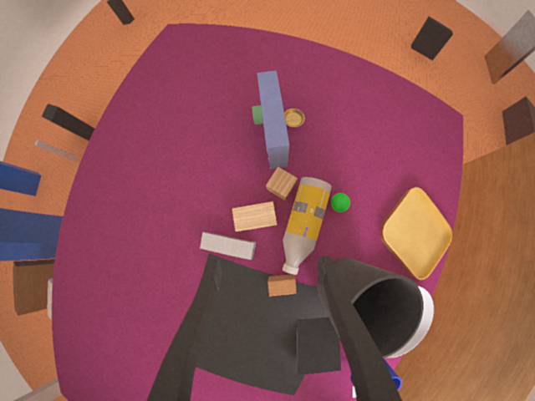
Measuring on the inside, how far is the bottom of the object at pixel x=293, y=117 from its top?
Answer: 0.7cm
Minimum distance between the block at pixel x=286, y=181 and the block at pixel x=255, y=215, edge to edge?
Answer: 1.8cm
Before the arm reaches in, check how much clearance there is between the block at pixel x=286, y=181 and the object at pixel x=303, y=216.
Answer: 0.8cm
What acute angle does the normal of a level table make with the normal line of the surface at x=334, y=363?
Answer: 29 deg
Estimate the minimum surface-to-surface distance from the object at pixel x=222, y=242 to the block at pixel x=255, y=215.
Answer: 1.6cm
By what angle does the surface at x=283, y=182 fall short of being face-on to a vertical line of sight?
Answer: 0 deg
